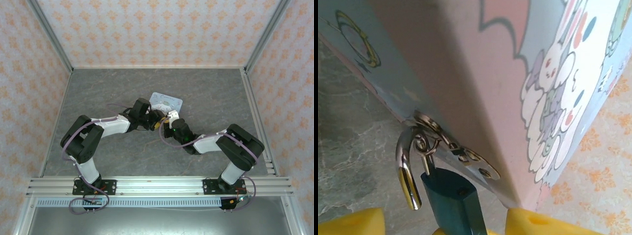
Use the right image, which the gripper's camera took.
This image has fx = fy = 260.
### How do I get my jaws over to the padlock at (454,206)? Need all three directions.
0.3 cm right; 0.8 cm up; 0.1 cm back

